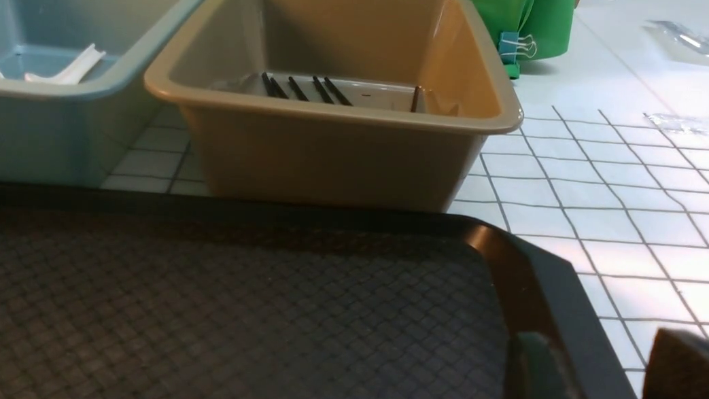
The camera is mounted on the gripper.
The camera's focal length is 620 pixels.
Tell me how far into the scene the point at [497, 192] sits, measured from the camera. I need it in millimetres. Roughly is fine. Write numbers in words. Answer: four hundred seventy-four millimetres
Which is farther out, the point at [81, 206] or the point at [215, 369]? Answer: the point at [81, 206]
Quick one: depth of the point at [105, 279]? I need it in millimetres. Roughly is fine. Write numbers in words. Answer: three hundred forty-four millimetres
